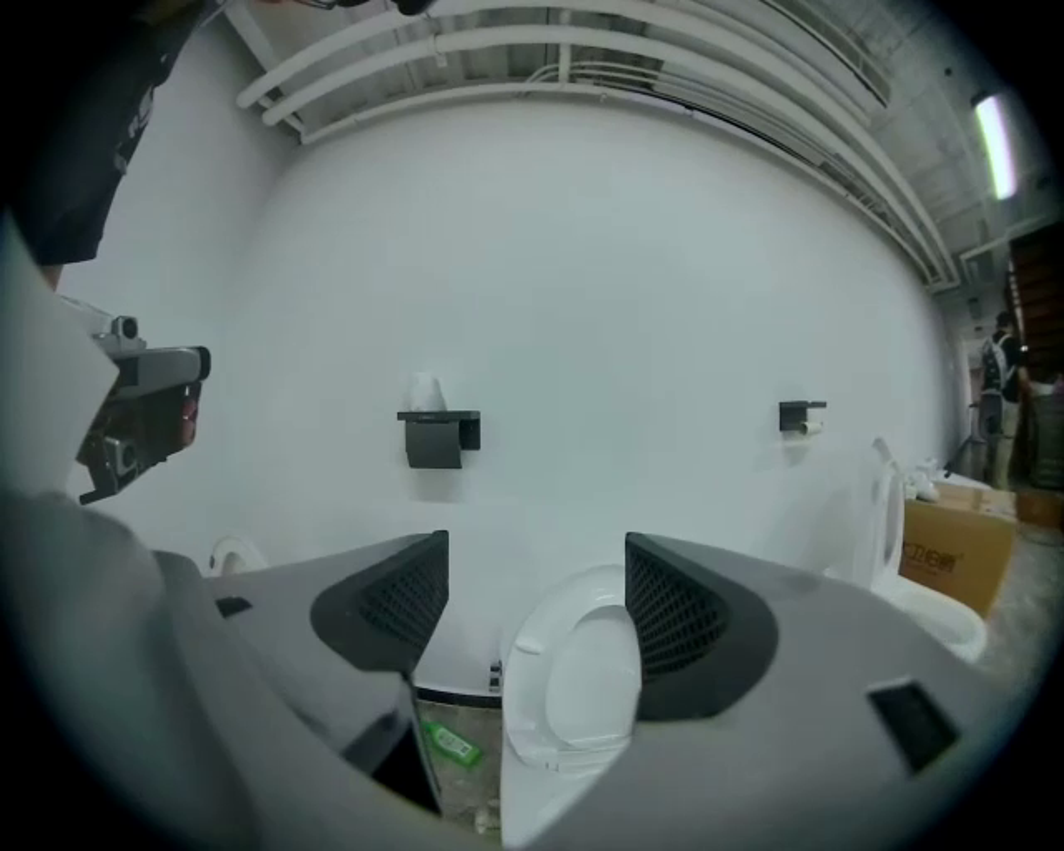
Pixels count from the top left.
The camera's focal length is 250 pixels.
**Question:** Does the paper holder surpass 10 cm in width? Answer yes or no.
**Answer:** Yes.

**Question:** So how far away from us is the paper holder in this picture (cm)?
**Answer:** 54.4 cm.

